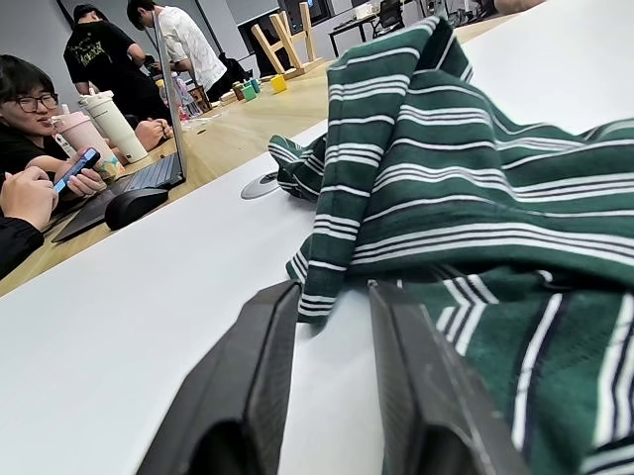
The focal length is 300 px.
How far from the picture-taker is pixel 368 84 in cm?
16.1

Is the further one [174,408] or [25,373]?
[25,373]

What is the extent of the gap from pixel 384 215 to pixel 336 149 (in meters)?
0.044

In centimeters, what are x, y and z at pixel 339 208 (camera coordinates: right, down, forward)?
(0.7, -2.4, 14.5)

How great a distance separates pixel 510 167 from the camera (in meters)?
0.147

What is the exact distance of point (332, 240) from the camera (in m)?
0.143

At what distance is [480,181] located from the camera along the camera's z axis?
0.135 m

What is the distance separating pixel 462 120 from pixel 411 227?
65mm

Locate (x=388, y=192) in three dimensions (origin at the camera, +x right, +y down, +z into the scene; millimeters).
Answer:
(31, -31, 141)

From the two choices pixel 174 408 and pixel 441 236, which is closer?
pixel 174 408

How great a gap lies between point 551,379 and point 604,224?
0.065m

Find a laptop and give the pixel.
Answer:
(149, 176)

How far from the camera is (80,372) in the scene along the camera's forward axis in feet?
0.625

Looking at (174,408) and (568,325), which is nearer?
(174,408)

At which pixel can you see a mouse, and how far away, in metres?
(134, 207), 0.420 metres

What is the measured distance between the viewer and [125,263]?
0.296 meters

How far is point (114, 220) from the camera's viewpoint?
1.359 ft

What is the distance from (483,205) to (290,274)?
107mm

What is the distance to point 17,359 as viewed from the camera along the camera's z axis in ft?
0.755
